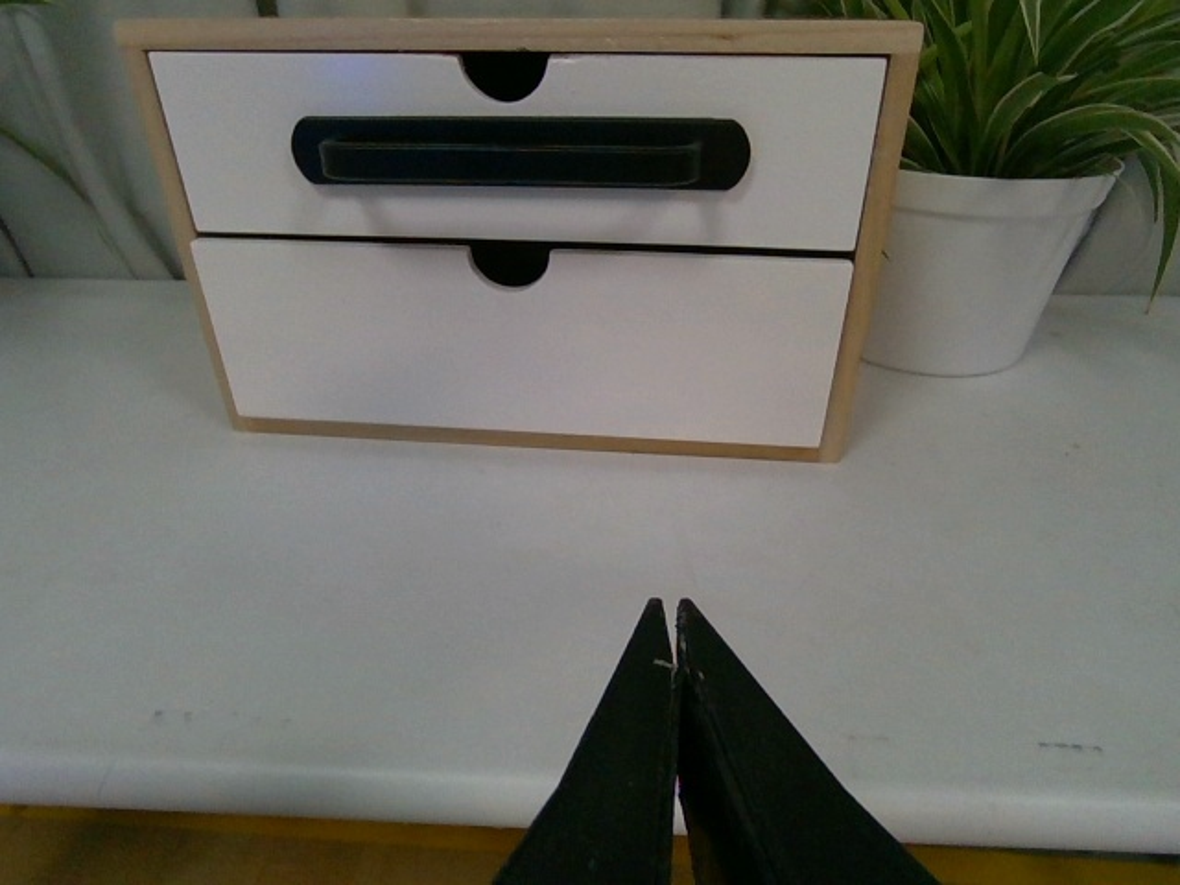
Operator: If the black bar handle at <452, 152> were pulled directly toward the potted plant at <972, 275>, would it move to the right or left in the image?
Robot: right
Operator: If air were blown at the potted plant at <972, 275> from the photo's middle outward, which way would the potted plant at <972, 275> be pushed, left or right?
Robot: right
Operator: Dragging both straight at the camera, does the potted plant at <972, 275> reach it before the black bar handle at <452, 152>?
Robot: no
